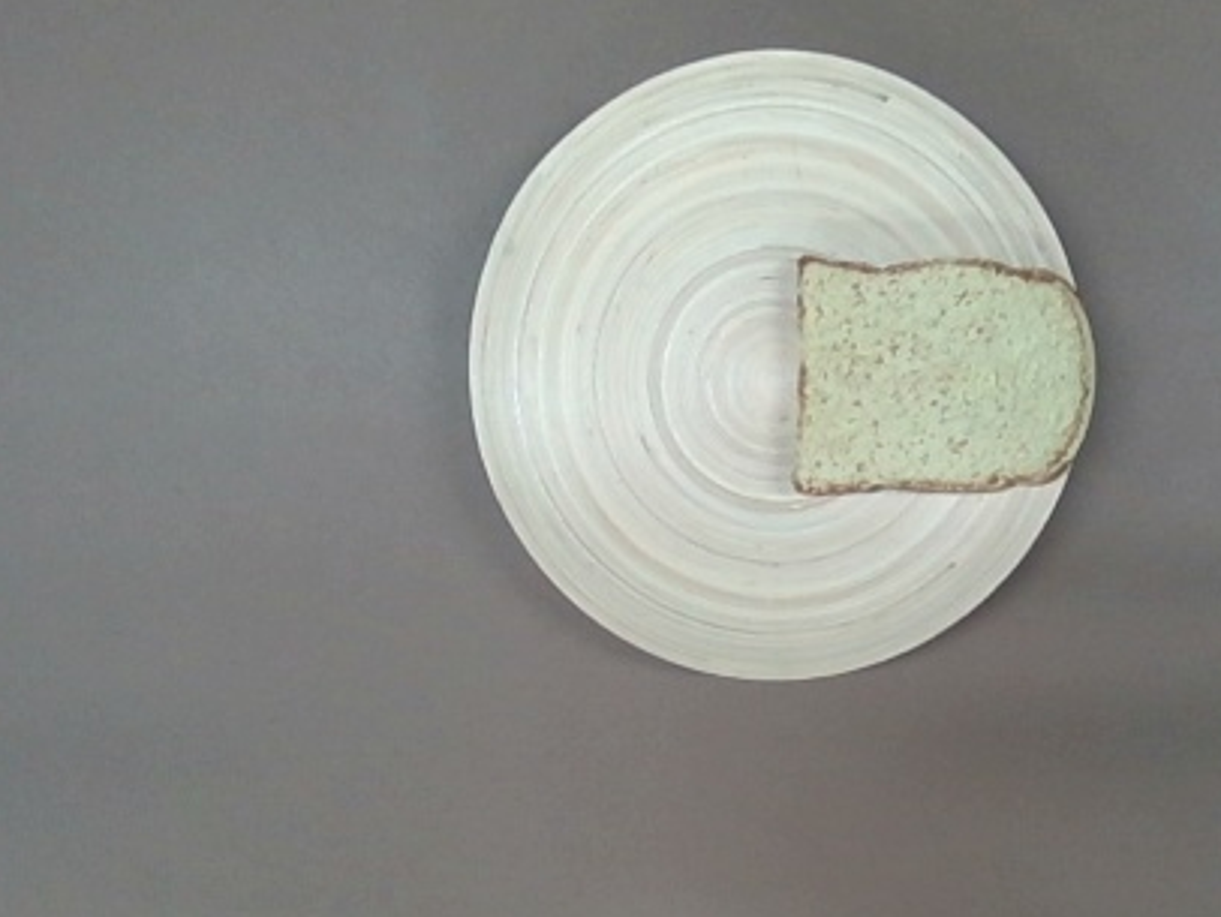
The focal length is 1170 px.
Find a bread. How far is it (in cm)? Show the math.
Pixel: (942, 368)
Edges: (802, 375), (1094, 380)
Size in pixels = √((1094 − 802)² + (380 − 375)²) = 292 px
Actual size ≈ 14.1 cm
Distance = focal length × actual size ÷ size in pixels = 1170 × 14.1 ÷ 292 = 56.5 cm
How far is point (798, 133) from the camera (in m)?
0.560
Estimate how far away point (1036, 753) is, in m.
0.639
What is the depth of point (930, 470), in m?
0.572
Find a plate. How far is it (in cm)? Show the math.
Pixel: (636, 320)
Edges: (754, 678), (781, 53)
Size in pixels = √((781 − 754)² + (678 − 53)²) = 626 px
Actual size ≈ 30.1 cm
Distance = focal length × actual size ÷ size in pixels = 1170 × 30.1 ÷ 626 = 56.3 cm
